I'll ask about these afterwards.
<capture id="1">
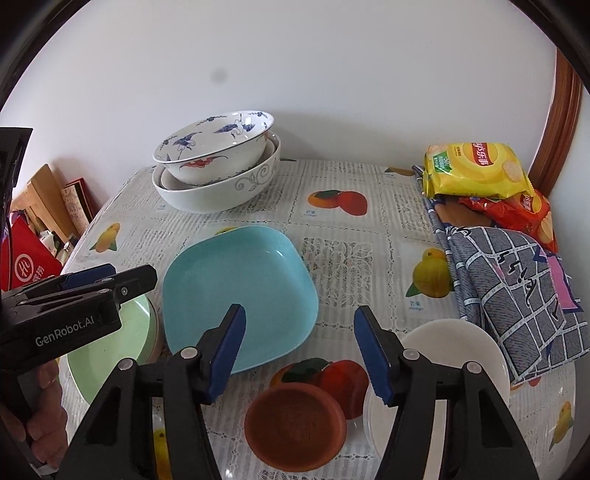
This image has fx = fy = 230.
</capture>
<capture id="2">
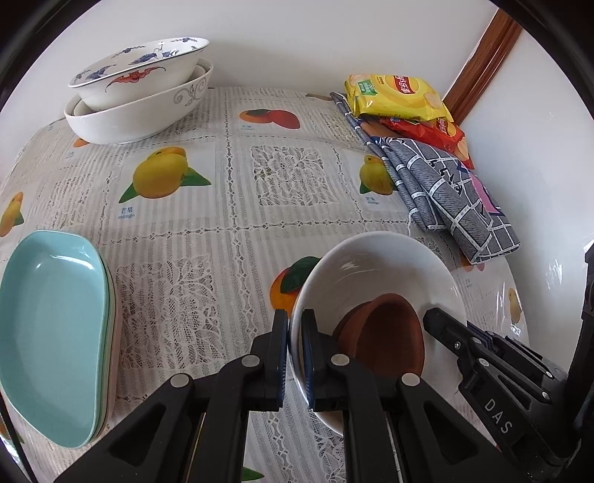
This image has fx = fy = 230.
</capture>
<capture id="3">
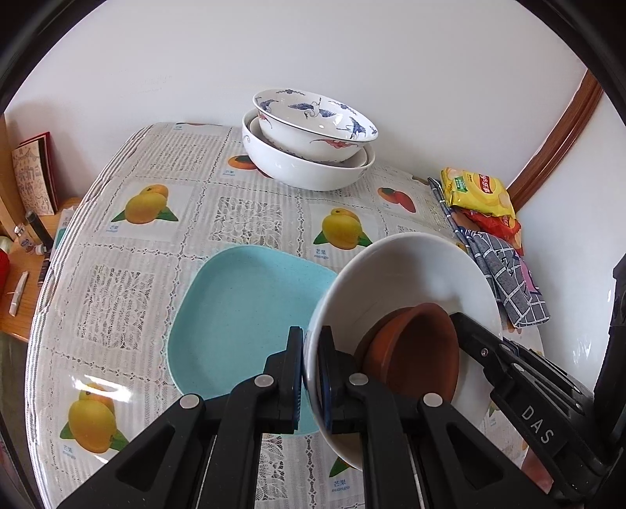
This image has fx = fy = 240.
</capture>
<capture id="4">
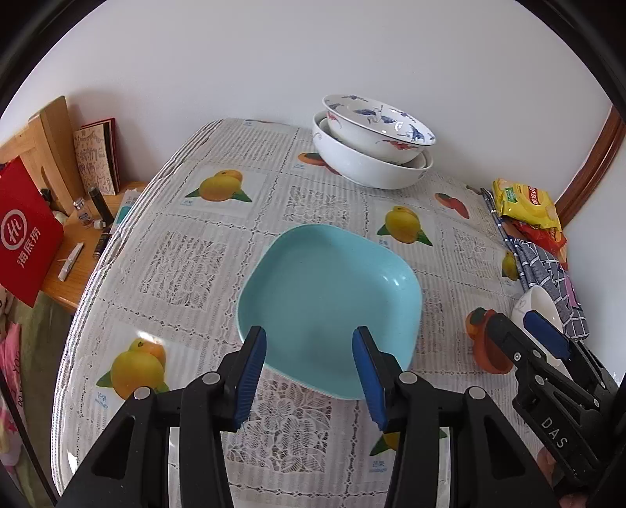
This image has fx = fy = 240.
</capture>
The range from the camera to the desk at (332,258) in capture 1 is 0.25 metres.
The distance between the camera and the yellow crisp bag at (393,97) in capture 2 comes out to 0.27 metres.
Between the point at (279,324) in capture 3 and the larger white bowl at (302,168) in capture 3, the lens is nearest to the point at (279,324) in capture 3.
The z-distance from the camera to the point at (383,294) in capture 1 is 0.22 metres.
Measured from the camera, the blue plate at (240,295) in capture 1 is 0.22 metres away.
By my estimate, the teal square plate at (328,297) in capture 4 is 0.22 metres from the camera.
